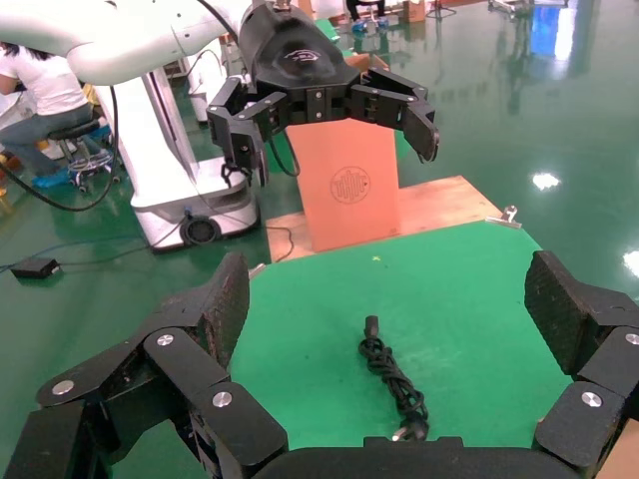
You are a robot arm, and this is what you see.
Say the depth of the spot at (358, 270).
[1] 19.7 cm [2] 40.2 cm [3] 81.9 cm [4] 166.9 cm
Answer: 3
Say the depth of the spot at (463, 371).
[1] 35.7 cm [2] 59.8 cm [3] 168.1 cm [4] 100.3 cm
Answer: 2
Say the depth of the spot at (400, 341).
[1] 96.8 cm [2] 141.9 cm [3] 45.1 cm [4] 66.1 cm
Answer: 4
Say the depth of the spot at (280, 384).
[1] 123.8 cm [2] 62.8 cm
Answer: 2
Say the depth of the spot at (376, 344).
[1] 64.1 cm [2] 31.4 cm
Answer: 1
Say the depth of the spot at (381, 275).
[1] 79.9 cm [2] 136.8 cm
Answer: 1
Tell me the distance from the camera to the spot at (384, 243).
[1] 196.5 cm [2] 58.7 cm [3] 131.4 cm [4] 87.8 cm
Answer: 4
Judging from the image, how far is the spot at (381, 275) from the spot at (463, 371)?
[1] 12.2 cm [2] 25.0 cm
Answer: 2
